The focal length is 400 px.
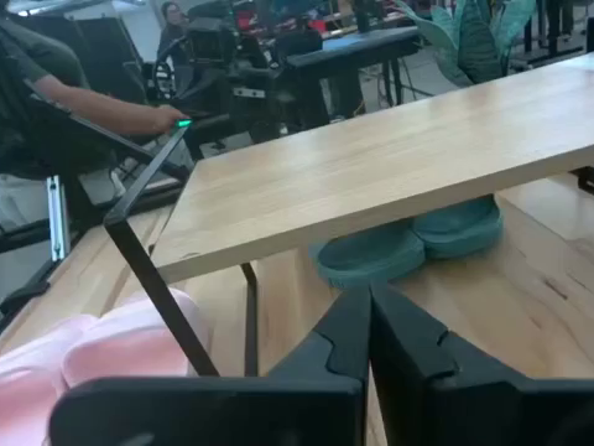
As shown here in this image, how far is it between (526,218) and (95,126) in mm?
677

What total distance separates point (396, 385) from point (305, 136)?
0.316m

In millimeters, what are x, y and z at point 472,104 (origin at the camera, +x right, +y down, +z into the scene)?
(145, -98, 323)

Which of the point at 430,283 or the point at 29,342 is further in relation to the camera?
the point at 29,342

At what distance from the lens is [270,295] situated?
0.423m

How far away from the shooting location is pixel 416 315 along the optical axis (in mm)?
80

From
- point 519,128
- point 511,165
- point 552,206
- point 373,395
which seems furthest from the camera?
point 552,206

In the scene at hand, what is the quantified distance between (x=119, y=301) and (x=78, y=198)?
34.1cm

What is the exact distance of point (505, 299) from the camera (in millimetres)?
323

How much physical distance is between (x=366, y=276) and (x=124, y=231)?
0.234m

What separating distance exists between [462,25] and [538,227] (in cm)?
27.1

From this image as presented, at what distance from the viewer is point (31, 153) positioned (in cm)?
69.3

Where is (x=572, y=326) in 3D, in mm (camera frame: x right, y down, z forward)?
(203, 76, 280)

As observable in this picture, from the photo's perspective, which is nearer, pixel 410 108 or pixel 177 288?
pixel 410 108

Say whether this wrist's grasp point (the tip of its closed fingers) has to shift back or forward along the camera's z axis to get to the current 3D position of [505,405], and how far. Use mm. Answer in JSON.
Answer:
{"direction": "back", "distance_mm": 70}

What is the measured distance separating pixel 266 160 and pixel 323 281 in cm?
15.0

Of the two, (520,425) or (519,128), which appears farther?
(519,128)

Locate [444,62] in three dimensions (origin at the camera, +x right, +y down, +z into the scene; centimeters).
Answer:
(20.0, -21.7, 53.1)

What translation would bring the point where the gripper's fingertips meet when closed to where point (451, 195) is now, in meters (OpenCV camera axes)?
(0.061, -0.033, 0.097)

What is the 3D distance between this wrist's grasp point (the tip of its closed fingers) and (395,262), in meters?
0.281

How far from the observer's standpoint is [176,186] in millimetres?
787

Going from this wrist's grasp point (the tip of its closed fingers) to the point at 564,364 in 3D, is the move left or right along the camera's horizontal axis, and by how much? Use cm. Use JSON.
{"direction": "right", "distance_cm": 16.1}

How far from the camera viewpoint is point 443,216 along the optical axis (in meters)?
0.396

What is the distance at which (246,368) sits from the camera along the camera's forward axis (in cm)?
33.6

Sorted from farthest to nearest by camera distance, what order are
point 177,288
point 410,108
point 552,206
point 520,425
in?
point 177,288, point 552,206, point 410,108, point 520,425

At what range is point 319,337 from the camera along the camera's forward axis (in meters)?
0.071

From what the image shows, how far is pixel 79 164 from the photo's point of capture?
29.33 inches
